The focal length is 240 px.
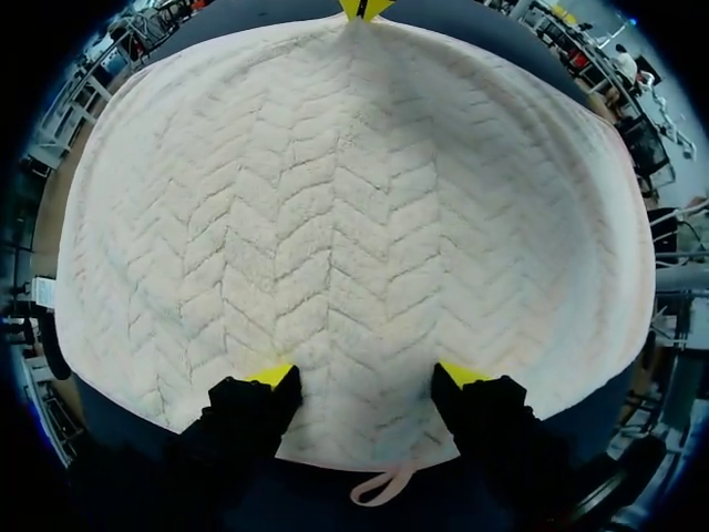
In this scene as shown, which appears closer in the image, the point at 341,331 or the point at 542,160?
the point at 341,331

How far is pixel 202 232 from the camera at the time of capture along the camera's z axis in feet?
0.336

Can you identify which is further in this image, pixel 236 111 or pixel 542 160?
pixel 542 160

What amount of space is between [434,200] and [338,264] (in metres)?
0.060

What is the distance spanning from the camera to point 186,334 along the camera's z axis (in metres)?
0.098

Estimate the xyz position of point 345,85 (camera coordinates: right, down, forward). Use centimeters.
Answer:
(-1.2, -12.2, 11.6)

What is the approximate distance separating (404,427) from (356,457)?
0.033 meters

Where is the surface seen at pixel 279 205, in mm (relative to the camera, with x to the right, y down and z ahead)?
(-41, -34, 107)

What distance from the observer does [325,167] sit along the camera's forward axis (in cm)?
11.0

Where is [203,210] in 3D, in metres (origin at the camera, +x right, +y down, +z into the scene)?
(-0.088, -0.035, 0.103)

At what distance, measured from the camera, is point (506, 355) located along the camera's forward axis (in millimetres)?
114

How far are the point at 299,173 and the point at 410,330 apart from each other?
9.6 cm

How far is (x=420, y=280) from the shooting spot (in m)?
0.112

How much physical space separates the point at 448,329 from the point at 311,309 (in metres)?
0.068

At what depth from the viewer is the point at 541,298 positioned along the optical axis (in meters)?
0.119

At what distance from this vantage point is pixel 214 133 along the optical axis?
0.105 meters

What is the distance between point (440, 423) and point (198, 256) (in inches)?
6.31

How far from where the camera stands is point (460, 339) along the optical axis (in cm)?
11.2

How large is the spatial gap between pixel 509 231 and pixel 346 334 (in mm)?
110

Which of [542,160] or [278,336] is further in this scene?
[542,160]

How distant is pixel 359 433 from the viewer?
0.103m
